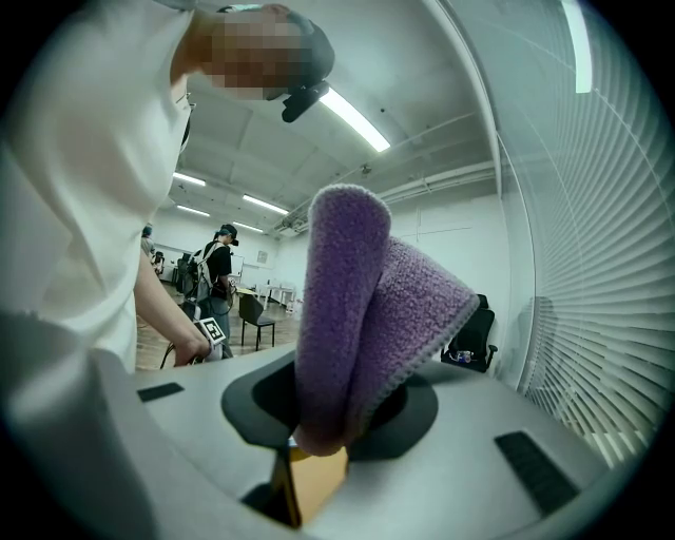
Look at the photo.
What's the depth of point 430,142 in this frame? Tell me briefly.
Point 430,142 appears at a camera distance of 2.03 metres.
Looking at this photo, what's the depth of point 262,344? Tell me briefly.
Along the camera's viewing axis, point 262,344 is 2.20 metres out.
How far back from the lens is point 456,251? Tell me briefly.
The camera is separated from point 456,251 by 2.02 metres.
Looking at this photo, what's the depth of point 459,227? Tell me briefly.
Point 459,227 sits 2.04 metres from the camera.
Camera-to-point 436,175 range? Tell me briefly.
The camera sees point 436,175 at a depth of 1.90 metres.
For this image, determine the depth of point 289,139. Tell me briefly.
Point 289,139 appears at a camera distance of 2.73 metres.
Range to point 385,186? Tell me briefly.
Point 385,186 is at a depth of 3.11 metres.
